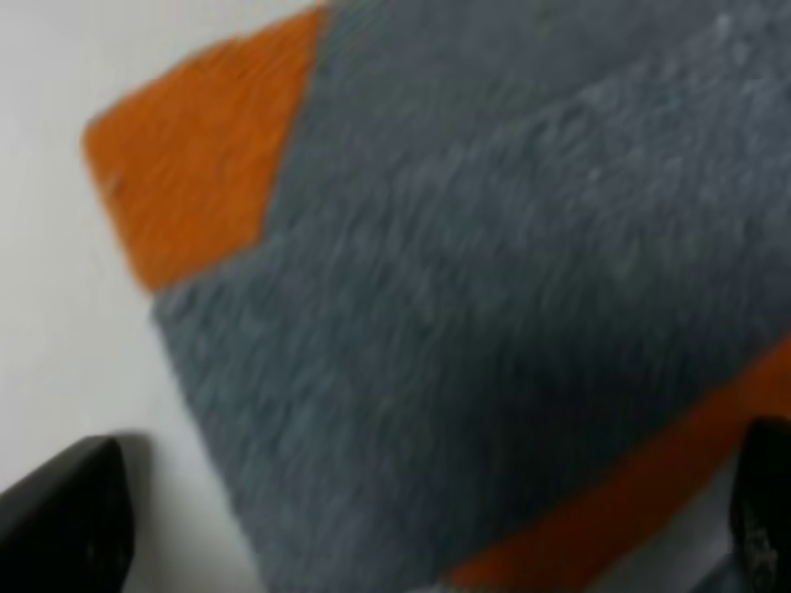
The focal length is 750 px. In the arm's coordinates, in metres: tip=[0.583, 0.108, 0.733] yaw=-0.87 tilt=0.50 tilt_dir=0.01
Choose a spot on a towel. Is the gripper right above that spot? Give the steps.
Towel: at (494, 321)
Going straight down, the gripper lands at: (423, 483)
Offset right in the picture ≈ 0.007 m
Offset up in the picture ≈ 0.027 m
Picture right, in the arm's axes = (cos(yaw), sin(yaw)) = (cos(-0.87), sin(-0.87)) = (0.645, -0.764)
Picture up, in the arm's axes = (-sin(yaw), cos(yaw)) = (0.764, 0.645)
Move = offset right × picture right + offset up × picture up = 0.007 × (0.645, -0.764) + 0.027 × (0.764, 0.645) = (0.025, 0.012) m
Goal = tip + move = (0.583, 0.108) + (0.025, 0.012) = (0.608, 0.120) m
Length of the move = √(0.025² + 0.012²) = 0.028 m
Lined up (within 0.02 m)? 0.028 ≥ 0.02, so no
